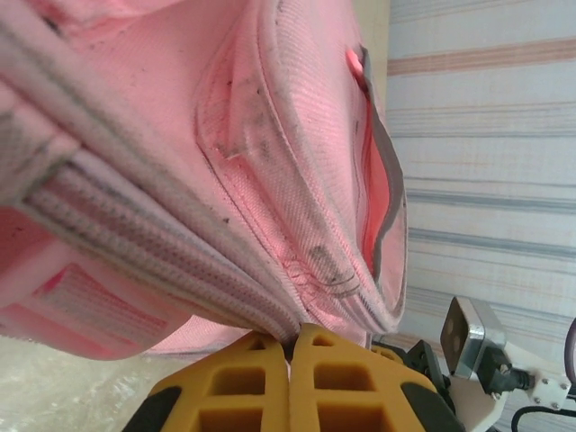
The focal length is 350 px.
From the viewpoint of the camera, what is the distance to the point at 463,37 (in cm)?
55.3

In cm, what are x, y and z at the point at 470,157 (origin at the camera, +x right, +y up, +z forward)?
(30.8, 9.8, 58.3)

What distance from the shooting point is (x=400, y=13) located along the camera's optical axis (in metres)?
0.593

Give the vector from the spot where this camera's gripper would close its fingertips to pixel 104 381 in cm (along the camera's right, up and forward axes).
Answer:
(-9.9, -5.4, 9.5)

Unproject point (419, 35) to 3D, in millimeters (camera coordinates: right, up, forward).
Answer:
(226, 302, 585)

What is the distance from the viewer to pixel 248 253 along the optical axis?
75 mm

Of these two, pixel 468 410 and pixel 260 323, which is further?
pixel 468 410

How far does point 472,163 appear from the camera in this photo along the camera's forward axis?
0.582 m

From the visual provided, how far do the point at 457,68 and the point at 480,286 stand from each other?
0.370 m

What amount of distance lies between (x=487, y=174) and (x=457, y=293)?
0.721 ft

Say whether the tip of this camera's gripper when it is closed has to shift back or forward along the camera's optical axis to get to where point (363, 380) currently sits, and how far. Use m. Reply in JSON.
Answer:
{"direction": "back", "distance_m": 0.022}

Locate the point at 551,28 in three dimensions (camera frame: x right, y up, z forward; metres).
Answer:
(0.377, 0.266, 0.496)

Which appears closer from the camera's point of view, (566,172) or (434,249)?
(566,172)

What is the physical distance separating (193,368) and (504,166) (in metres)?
0.622

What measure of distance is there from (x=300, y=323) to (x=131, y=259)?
42 millimetres

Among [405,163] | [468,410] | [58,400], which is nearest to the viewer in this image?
[58,400]

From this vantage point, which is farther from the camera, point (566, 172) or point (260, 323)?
point (566, 172)

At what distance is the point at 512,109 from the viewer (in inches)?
21.20

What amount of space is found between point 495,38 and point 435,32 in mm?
90

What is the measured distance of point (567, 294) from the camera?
549 millimetres

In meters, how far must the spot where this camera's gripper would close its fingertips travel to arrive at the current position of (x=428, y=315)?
0.661

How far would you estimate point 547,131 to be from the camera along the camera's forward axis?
1.709 feet

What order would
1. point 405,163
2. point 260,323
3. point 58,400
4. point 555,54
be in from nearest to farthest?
point 260,323, point 58,400, point 555,54, point 405,163

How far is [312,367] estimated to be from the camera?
0.229 ft

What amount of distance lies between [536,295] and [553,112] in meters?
0.289

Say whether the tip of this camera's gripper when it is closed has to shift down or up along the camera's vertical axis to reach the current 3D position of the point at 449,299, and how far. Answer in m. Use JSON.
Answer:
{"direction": "down", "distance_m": 0.119}

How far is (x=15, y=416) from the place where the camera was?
15.3cm
